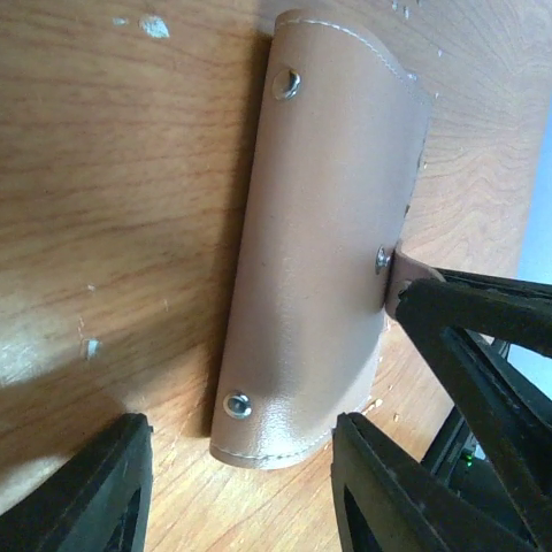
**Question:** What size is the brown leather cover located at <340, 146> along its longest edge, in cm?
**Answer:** It measures roughly 10.4 centimetres.

